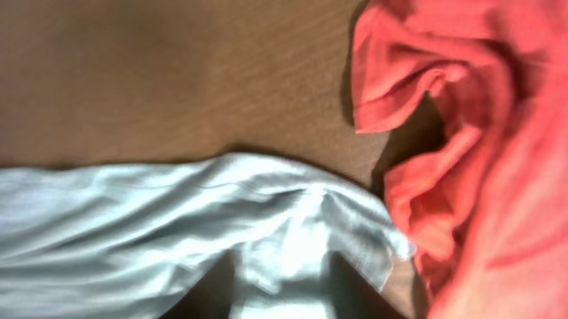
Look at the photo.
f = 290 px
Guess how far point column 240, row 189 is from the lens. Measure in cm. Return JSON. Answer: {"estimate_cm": 21.1}
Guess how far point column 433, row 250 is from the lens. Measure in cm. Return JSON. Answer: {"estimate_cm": 18.9}
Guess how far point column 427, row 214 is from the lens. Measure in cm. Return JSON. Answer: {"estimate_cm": 18.0}
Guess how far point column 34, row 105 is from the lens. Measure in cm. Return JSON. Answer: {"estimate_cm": 21.7}
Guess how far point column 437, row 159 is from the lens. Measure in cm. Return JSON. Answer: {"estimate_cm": 16.7}
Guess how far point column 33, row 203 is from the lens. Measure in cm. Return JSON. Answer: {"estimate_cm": 23.9}
